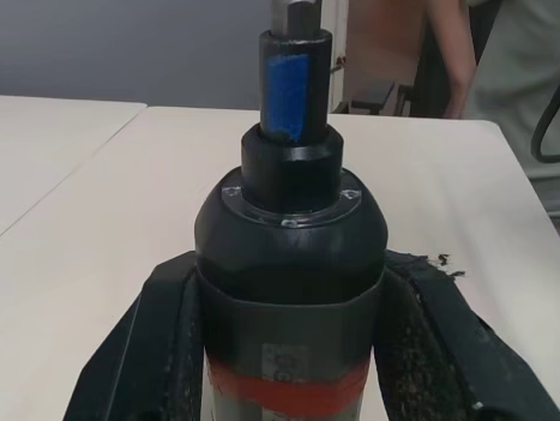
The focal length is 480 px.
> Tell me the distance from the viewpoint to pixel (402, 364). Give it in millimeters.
Roughly 77 millimeters from the viewpoint.
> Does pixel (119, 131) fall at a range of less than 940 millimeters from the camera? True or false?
true
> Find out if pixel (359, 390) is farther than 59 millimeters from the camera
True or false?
true
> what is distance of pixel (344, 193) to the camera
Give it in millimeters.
It's 77 millimeters away.
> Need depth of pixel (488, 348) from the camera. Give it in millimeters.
Somewhere near 65 millimeters.
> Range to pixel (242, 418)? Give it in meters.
Close to 0.086 meters.
